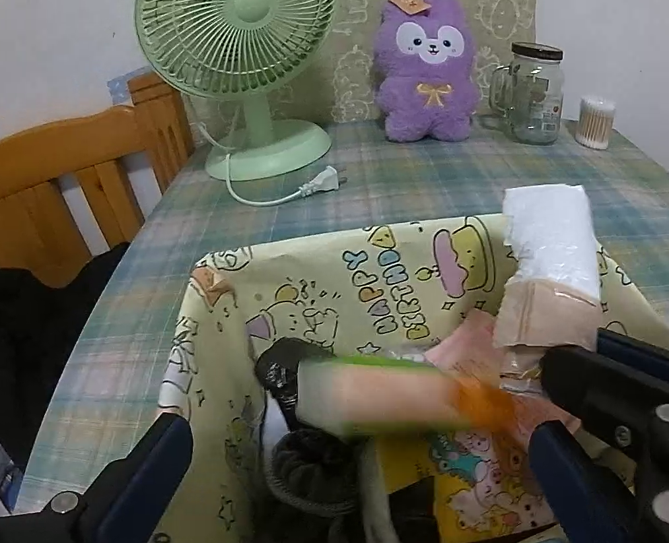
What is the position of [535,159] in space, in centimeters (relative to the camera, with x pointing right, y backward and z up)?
(25.4, -46.2, 14.7)

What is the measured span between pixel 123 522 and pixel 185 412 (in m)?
0.066

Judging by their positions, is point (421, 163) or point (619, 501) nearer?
point (619, 501)

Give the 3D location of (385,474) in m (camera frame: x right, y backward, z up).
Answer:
(0.016, -0.120, -0.066)

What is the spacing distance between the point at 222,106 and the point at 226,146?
0.110 meters

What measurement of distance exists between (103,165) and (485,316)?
661mm

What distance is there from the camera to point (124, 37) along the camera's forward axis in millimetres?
496

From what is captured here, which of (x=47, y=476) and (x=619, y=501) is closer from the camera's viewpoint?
(x=619, y=501)

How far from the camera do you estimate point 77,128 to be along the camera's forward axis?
1.825 ft

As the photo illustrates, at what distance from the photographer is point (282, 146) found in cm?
50.3

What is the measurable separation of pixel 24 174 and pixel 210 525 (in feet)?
2.564

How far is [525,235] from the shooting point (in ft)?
0.443

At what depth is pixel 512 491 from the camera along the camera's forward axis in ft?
0.418

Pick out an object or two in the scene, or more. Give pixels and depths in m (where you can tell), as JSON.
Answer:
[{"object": "green desk fan", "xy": [237, 31], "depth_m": 0.338}, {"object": "colourful cartoon pouch", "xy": [485, 493], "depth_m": 0.124}, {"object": "white plastic-wrapped soft pack", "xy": [552, 243], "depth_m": 0.126}, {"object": "glass jar", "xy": [536, 93]}, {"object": "yellow cartoon-print fabric basket", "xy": [288, 301], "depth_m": 0.202}, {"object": "cotton-swab tub", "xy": [597, 121], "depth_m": 0.470}]

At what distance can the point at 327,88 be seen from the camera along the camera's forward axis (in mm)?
580

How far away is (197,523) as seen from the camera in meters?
0.107

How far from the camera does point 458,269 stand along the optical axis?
199mm

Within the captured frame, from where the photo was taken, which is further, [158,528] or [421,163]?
[421,163]
